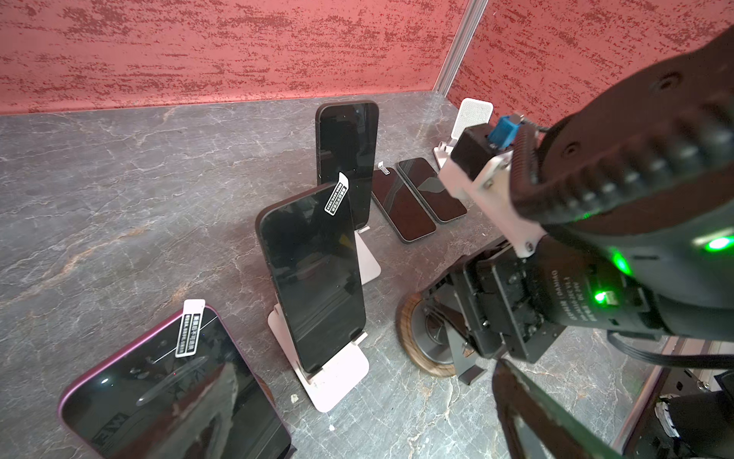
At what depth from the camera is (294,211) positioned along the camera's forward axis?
170 mm

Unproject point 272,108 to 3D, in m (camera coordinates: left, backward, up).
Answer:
(0.185, -0.522, 0.225)

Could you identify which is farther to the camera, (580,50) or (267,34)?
(580,50)

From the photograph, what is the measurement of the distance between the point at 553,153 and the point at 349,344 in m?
0.217

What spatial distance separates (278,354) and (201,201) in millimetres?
224

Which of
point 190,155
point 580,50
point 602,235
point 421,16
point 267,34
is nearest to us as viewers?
point 602,235

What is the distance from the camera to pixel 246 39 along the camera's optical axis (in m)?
0.468

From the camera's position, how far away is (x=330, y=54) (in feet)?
1.870

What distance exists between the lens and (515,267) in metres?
0.169

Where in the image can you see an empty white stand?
[473,119]

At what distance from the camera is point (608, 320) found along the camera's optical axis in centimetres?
13.6

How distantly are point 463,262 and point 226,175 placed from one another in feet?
1.192

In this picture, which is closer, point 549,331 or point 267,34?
point 549,331

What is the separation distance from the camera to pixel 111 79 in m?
0.415

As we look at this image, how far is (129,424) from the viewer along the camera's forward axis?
0.430 ft

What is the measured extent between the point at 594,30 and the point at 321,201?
26.79 inches

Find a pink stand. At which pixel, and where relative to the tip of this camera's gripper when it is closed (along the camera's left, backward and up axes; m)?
(341, 376), offset (0.023, -0.169, -0.091)

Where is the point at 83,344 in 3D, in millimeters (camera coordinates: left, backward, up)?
(257, -236, -100)

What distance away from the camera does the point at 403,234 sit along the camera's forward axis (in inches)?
15.72

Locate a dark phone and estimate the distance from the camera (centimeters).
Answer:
(313, 277), 19.6 centimeters

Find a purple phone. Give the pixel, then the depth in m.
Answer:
[171,396], 0.144 m
